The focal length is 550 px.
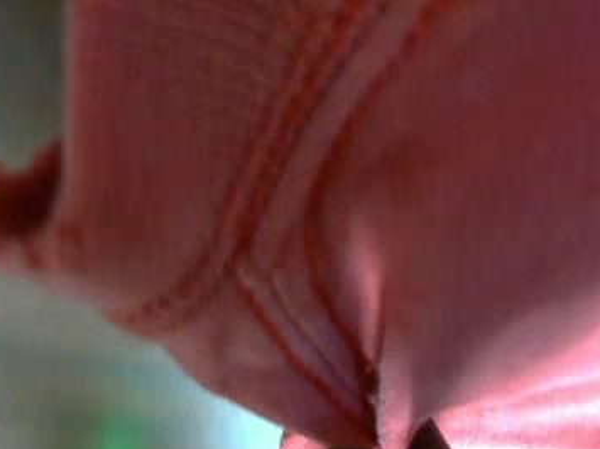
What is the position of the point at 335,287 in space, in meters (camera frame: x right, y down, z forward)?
(0.005, 0.009, 0.077)

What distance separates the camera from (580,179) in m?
0.07

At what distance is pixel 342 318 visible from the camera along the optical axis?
3.18 inches

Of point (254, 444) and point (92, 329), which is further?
point (254, 444)

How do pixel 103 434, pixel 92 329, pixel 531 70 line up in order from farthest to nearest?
pixel 103 434 → pixel 92 329 → pixel 531 70

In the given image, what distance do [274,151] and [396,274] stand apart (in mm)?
25

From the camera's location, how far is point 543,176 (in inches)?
2.64

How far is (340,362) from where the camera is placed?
0.281 feet

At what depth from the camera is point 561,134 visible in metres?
0.06

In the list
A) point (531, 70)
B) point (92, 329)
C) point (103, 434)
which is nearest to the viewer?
point (531, 70)

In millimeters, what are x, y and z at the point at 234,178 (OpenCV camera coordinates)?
(-7, -5, 67)

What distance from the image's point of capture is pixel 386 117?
0.205ft

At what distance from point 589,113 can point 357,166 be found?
0.03 metres

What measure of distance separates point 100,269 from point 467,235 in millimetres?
47

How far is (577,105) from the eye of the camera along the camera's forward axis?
0.201 ft

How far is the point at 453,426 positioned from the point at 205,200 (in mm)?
70

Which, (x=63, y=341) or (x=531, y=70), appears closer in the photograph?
(x=531, y=70)

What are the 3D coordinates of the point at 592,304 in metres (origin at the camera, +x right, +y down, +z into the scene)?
(0.047, 0.013, 0.082)

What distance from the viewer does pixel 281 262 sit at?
0.07 metres

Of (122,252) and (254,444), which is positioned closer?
(122,252)

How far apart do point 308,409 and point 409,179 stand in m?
0.05

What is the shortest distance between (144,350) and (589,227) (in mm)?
68

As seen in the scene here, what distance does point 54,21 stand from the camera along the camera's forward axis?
0.06m
